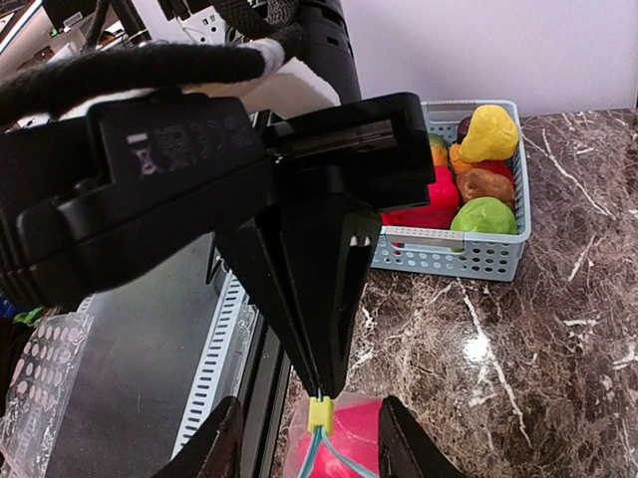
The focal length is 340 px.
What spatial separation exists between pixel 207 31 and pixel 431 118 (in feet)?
1.185

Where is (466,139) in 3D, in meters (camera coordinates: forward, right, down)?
(0.391, 0.199, -0.127)

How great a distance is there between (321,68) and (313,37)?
15mm

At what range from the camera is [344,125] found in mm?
98

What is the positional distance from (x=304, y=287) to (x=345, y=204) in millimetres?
30

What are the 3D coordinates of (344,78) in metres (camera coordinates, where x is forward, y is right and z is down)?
(0.118, 0.013, -0.061)

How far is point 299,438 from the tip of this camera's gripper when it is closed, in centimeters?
24.9

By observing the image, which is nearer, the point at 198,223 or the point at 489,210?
the point at 198,223

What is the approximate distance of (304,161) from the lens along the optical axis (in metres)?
0.110

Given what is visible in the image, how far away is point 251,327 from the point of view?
1.361 feet

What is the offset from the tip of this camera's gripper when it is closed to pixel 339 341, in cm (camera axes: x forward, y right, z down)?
(3.5, 1.1, -1.3)

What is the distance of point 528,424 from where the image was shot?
0.750ft

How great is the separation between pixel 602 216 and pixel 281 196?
0.453 meters

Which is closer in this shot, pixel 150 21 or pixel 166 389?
pixel 166 389

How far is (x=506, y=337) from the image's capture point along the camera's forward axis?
295 millimetres

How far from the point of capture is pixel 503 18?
0.437m

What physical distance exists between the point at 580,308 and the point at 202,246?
556mm

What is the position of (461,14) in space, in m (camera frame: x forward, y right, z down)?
(0.451, 0.256, -0.381)

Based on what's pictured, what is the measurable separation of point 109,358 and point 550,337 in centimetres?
59.4

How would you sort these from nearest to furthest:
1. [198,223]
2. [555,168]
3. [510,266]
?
[198,223] < [510,266] < [555,168]

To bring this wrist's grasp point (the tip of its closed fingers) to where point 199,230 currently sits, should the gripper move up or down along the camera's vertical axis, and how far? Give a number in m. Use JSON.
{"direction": "up", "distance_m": 0.053}

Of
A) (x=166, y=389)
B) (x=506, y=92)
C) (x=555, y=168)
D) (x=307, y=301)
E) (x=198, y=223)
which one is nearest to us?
(x=198, y=223)

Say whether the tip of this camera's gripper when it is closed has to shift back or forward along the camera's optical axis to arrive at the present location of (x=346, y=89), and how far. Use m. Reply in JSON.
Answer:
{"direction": "forward", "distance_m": 0.024}

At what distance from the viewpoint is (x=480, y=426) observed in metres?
0.247

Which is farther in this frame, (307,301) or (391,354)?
(391,354)

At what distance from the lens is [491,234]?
0.937 feet

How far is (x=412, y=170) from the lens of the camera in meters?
0.109
